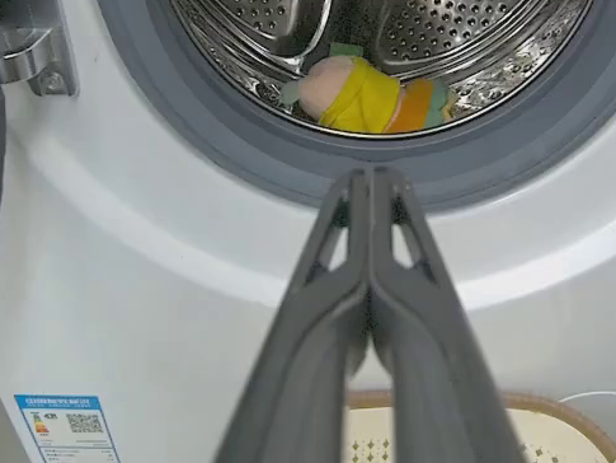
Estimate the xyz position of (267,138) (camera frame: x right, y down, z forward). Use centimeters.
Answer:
(-3.1, -6.7, 44.9)

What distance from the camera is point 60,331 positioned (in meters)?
0.50

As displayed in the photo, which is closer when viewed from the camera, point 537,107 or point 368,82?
point 537,107

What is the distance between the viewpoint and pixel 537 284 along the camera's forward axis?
448 millimetres

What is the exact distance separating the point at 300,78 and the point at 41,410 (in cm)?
36.6

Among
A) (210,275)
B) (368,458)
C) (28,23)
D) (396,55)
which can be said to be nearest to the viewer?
(28,23)

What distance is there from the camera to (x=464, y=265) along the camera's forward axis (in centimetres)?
45.9

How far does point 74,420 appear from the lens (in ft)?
1.87

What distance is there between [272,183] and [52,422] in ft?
1.00

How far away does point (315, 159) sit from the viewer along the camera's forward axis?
1.491 feet

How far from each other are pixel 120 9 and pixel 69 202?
136 mm

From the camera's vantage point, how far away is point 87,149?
1.378 ft

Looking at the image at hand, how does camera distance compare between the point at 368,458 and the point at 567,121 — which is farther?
the point at 368,458

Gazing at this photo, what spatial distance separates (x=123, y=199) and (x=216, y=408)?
0.676 ft

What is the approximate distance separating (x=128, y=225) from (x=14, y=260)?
8.4cm

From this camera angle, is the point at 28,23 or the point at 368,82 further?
the point at 368,82

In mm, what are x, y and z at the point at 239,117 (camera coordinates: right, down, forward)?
(-49, -80, 440)

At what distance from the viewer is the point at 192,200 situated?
1.454 ft

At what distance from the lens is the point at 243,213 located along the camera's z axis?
447 mm

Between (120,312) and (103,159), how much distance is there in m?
0.12

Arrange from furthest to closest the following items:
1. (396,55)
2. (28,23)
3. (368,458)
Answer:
1. (396,55)
2. (368,458)
3. (28,23)

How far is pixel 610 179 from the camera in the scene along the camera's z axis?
1.333 feet

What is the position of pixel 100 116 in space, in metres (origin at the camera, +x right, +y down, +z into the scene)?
(-0.132, -0.073, 0.406)
